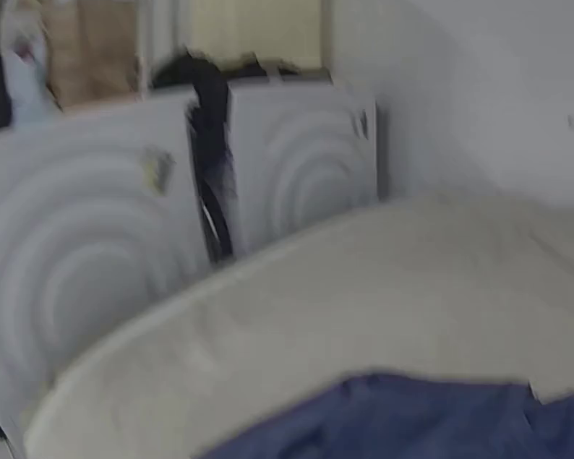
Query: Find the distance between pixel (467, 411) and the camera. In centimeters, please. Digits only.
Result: 30.8
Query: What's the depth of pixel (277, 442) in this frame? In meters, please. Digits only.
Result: 0.316
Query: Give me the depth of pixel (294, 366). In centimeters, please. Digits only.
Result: 44.0
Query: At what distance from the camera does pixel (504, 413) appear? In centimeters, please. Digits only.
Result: 29.2
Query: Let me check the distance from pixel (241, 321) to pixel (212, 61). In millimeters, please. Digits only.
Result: 954
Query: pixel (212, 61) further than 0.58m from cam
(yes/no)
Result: Yes
